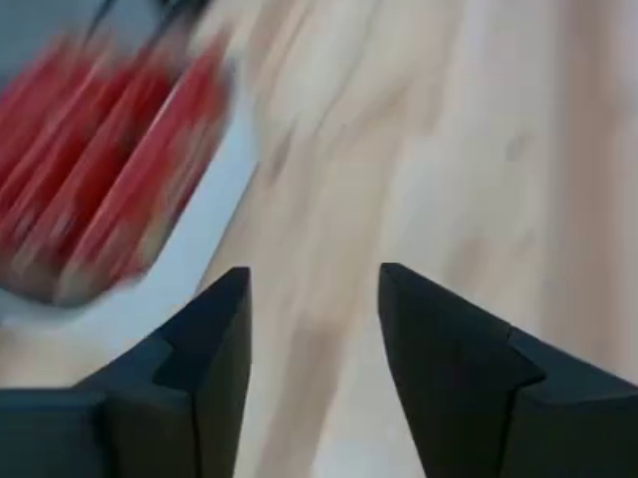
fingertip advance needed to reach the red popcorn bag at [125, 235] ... 13 cm.
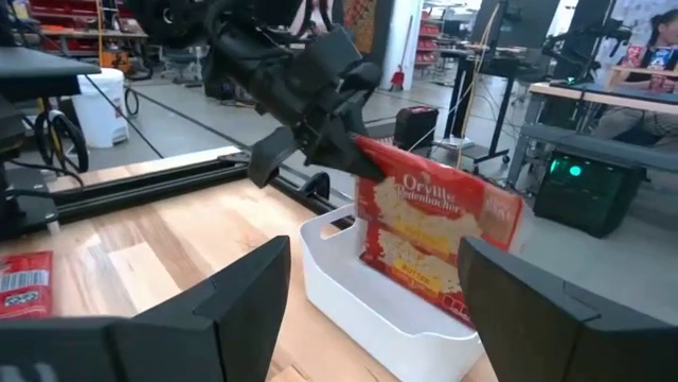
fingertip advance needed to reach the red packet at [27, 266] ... 21 cm.
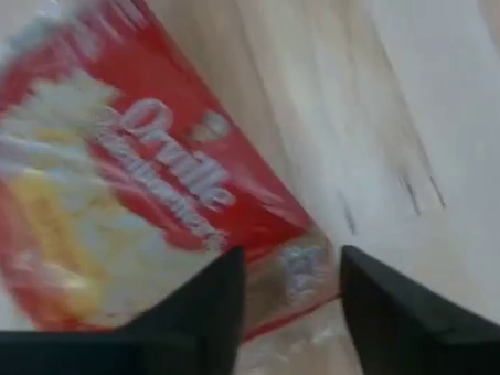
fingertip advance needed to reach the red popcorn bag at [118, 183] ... 4 cm.
